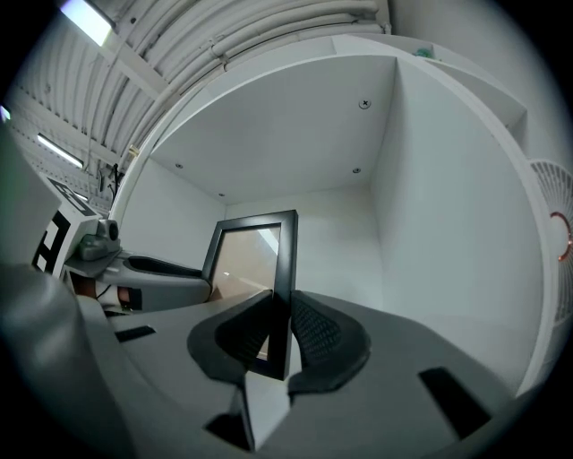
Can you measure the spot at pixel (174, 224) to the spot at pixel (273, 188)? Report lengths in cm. 22.7 centimeters.
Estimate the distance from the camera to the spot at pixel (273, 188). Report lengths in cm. 30.0 centimeters.
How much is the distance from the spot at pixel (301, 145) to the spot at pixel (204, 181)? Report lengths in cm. 22.2 centimeters.
